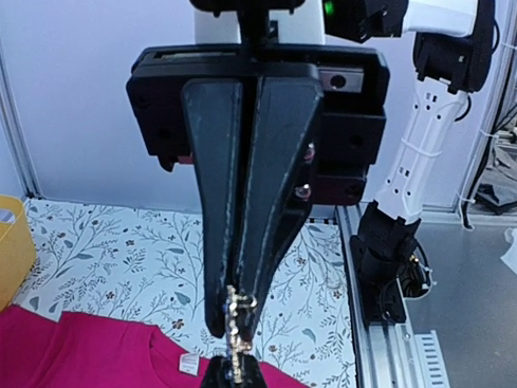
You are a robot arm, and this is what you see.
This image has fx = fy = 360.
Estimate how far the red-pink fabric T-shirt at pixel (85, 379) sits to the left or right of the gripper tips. About 0.197 m left, I think.
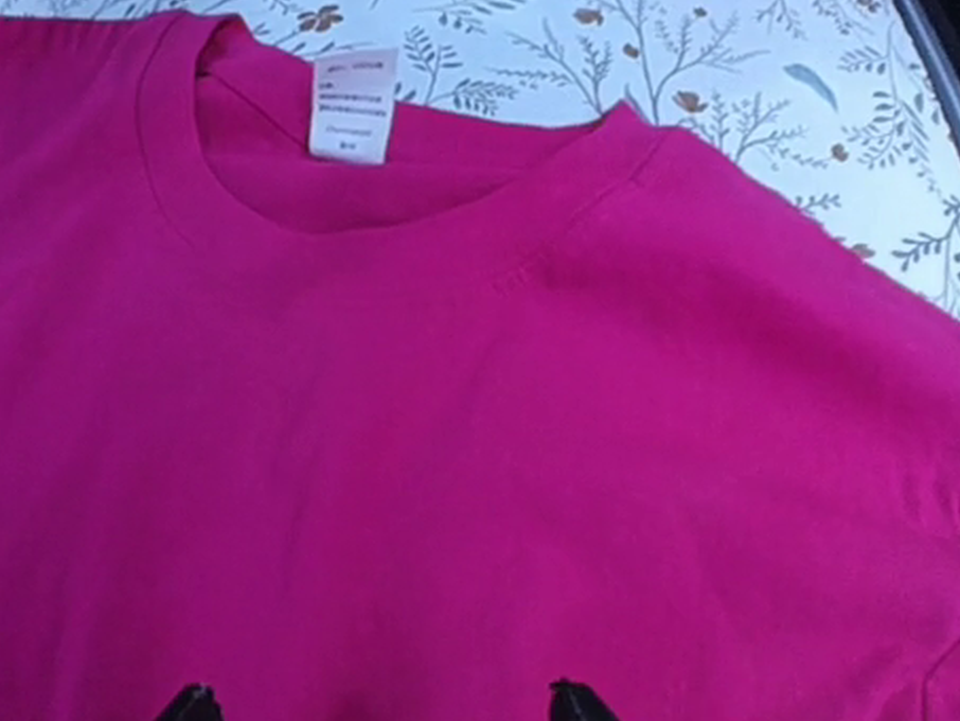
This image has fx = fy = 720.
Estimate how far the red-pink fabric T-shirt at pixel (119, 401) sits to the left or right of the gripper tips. About 0.069 m left, I think.
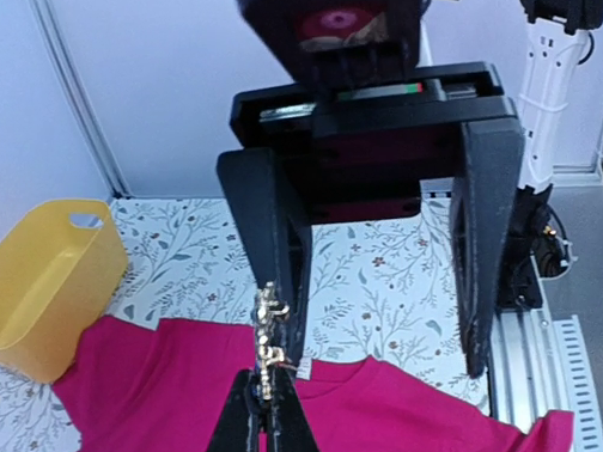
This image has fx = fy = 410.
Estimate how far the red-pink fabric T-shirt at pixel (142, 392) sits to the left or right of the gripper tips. About 0.151 m left, I think.
